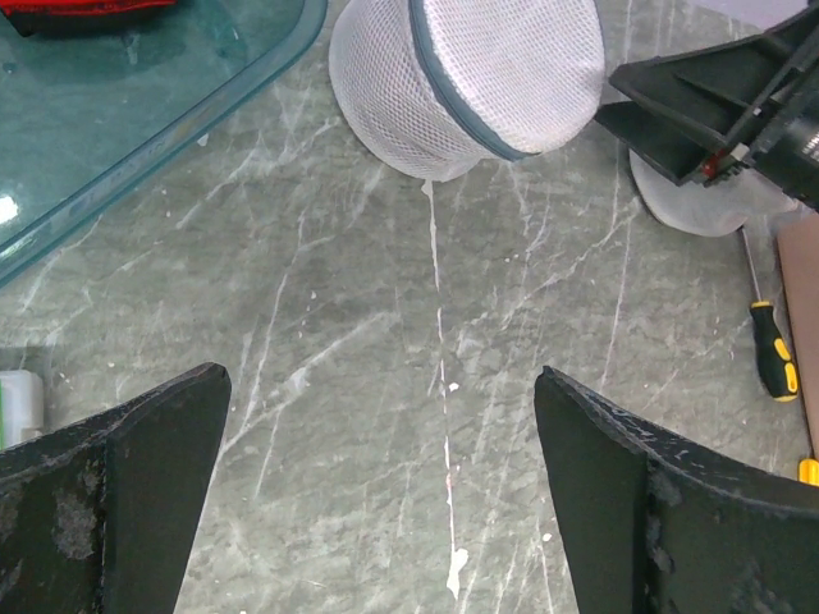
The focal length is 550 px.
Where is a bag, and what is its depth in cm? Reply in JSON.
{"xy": [469, 77], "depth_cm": 32.0}
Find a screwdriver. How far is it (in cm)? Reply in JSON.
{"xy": [777, 371], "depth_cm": 55.4}
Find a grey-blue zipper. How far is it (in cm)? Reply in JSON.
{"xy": [461, 114], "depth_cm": 32.4}
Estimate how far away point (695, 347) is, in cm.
54.4
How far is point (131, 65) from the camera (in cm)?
37.7
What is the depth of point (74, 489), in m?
0.080
